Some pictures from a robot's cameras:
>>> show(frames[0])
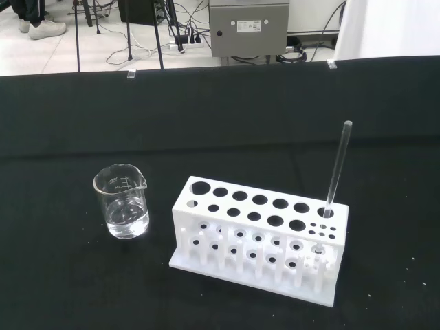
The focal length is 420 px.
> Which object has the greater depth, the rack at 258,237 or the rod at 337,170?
The rack.
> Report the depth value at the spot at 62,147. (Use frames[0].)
82.6cm.
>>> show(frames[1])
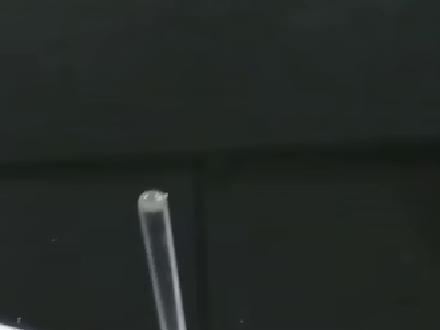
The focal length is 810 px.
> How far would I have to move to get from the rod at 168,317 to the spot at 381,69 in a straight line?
45.4cm.
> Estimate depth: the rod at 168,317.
26.1cm.
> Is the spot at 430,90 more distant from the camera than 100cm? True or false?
False.
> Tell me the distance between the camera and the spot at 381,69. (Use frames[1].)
67.1cm.
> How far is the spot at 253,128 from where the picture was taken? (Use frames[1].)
62.1cm.
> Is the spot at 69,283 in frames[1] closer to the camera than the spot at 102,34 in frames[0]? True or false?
True.
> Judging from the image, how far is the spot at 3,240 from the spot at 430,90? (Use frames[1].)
34.6cm.
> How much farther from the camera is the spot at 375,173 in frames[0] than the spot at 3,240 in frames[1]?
20.0cm.
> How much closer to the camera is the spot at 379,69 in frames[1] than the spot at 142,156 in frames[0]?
12.6cm.
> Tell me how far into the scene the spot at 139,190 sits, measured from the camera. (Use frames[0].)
60.3cm.
